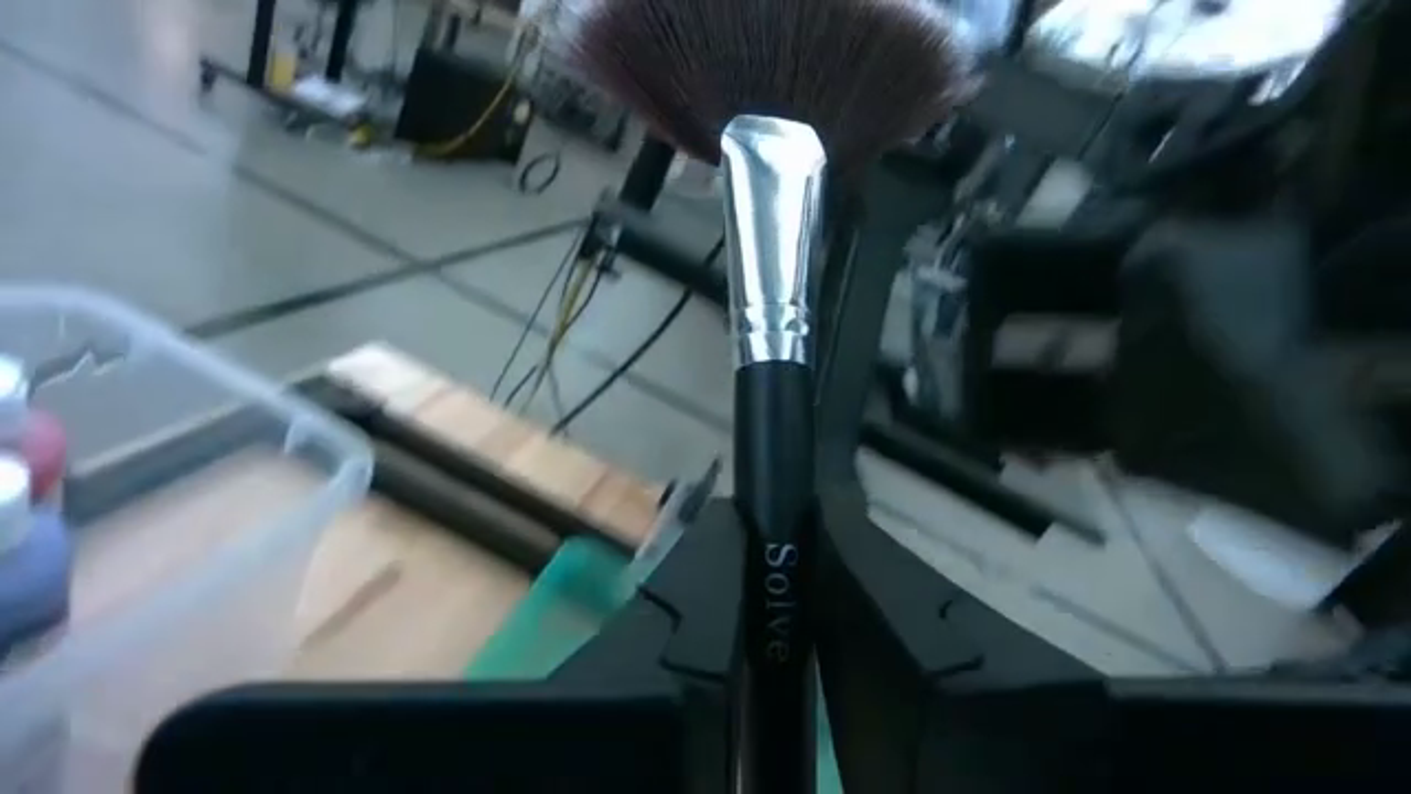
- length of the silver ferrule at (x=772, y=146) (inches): 1.4
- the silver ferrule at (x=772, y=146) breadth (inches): 0.5
